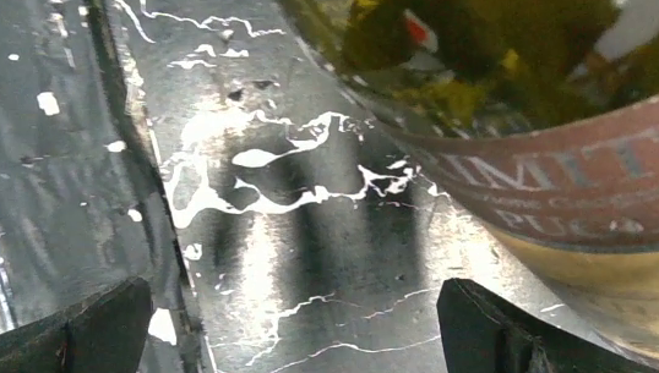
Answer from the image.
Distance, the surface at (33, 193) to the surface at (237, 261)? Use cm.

Roughly 8.1 centimeters

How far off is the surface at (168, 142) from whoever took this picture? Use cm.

Roughly 19.4 centimeters

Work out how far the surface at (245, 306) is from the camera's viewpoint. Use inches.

Roughly 7.9 inches

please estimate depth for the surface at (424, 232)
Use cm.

Roughly 19.6 centimeters

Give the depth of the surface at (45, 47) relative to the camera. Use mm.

Roughly 191 millimeters

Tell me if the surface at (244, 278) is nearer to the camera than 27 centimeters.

Yes

